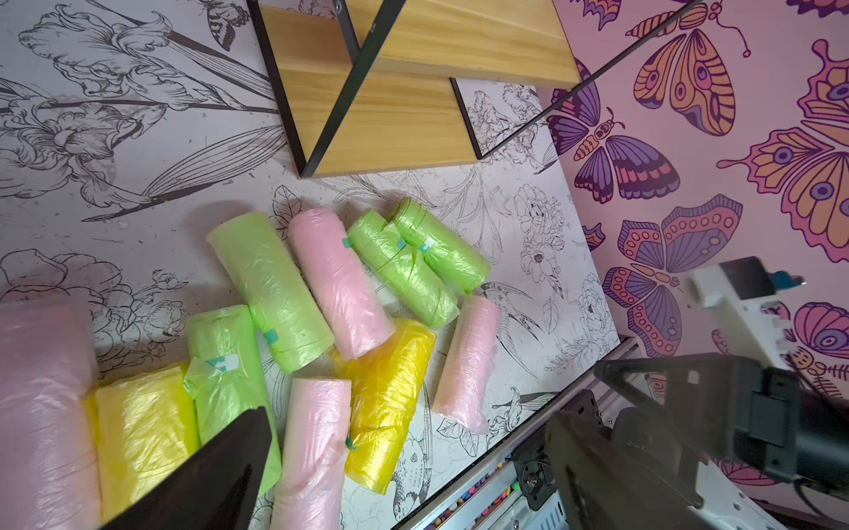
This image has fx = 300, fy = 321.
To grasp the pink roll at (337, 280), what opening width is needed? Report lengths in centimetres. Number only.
5.2
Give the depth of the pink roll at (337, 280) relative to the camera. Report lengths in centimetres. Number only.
28.3
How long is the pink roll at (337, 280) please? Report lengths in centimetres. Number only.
14.0
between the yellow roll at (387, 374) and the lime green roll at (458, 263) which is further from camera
lime green roll
